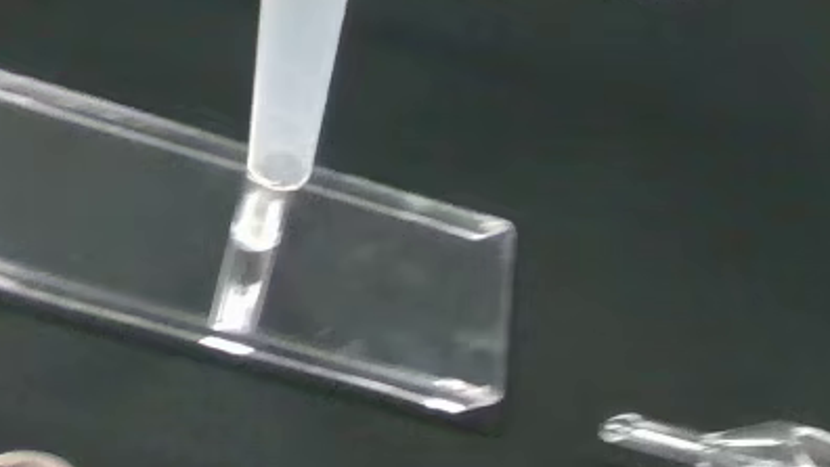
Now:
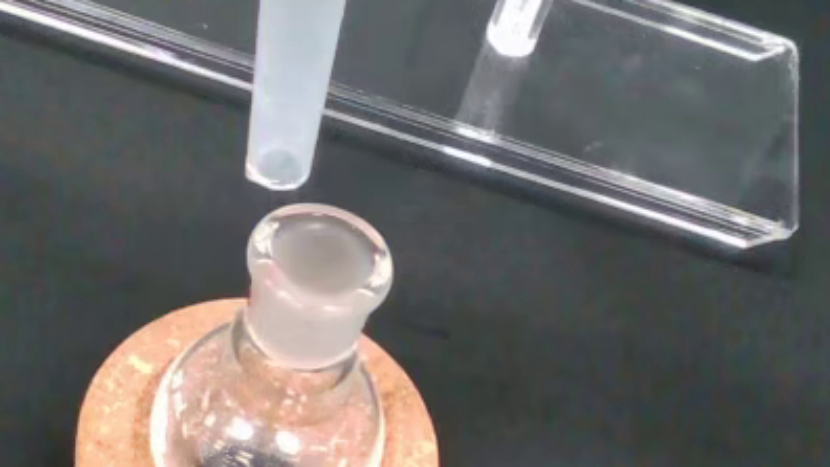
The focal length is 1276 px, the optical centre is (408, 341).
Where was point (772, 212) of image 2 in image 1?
[483, 381]
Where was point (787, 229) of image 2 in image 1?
[495, 395]
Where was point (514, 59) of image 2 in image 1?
[260, 253]
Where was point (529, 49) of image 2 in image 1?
[275, 242]
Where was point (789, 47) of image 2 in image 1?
[507, 227]
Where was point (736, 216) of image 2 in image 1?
[452, 386]
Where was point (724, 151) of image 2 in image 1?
[443, 326]
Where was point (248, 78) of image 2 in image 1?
[19, 284]
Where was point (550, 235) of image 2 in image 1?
[287, 411]
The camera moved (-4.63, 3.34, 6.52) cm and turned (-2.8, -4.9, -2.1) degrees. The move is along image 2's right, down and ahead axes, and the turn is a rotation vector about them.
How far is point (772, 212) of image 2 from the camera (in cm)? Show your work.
Same point in image 1: (483, 381)
Lens distortion: small
Without the rotation = (483, 381) rotated by (2.8, 4.9, 2.1) degrees = (593, 323)
Disparity in x = 593 - 772 = -179 px
Pixels from centre = 593 - 408 = 185 px
Depth = (focal length * move right - pixels from centre * move ahead) / disparity = (1276 * (-4.63) - 185 * 6.52) / (-179) = (-5907.88 - 1206.2) / (-179) = -7114.08 / (-179) = 39.7 cm
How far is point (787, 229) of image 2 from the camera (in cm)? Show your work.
Same point in image 1: (495, 395)
Lens distortion: small
Without the rotation = (495, 395) rotated by (2.8, 4.9, 2.1) degrees = (604, 338)
Disparity in x = 604 - 787 = -183 px
Pixels from centre = 604 - 408 = 196 px
Depth = (focal length * move right - pixels from centre * move ahead) / disparity = (1276 * (-4.63) - 196 * 6.52) / (-183) = (-5907.88 - 1277.92) / (-183) = -7185.8 / (-183) = 39.3 cm
